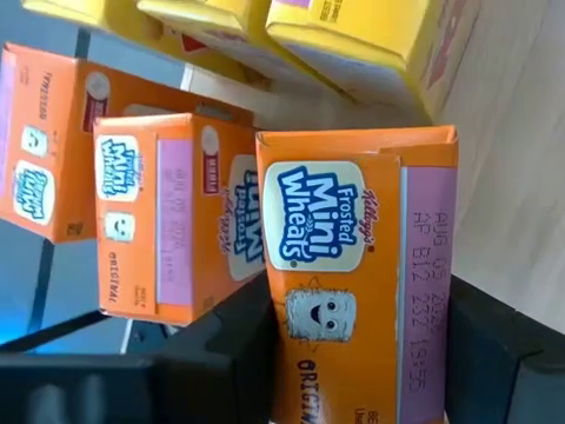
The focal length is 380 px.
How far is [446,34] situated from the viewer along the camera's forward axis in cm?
12.1

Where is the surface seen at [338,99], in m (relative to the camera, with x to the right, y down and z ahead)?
(0.033, -0.066, 0.221)

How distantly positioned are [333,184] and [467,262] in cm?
20.4

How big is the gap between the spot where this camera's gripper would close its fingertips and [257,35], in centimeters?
7.9

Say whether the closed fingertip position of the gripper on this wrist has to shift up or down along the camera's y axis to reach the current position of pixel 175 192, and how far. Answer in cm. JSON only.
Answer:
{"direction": "up", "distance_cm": 2.6}

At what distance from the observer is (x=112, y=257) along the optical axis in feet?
0.415

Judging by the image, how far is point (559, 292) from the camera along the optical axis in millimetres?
216

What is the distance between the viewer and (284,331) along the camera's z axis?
0.079 meters

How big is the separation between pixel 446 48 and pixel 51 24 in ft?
6.352

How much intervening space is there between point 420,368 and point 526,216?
0.629ft

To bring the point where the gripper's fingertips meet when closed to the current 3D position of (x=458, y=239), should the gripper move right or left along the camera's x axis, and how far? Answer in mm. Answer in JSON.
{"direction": "right", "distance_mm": 95}

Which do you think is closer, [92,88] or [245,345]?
[245,345]

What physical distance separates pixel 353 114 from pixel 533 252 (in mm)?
141

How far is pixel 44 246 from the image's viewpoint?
178.5 cm

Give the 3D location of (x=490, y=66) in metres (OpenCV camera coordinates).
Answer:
(0.107, -0.075, 0.186)

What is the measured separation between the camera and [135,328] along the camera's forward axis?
341mm

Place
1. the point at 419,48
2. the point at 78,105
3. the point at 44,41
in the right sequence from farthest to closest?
the point at 44,41
the point at 78,105
the point at 419,48

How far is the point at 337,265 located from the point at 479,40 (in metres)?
0.175

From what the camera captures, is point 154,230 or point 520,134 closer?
point 154,230

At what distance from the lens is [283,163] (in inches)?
2.94

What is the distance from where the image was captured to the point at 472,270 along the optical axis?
238 millimetres

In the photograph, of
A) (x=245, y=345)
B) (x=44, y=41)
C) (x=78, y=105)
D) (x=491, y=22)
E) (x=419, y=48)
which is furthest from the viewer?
(x=44, y=41)

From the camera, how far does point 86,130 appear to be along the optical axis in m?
0.153

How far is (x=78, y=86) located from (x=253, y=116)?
0.116 m

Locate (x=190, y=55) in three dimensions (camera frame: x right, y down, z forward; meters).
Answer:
(-0.041, -0.070, 0.175)

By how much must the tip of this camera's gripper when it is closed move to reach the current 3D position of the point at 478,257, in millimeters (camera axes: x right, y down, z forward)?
(106, 10, 128)
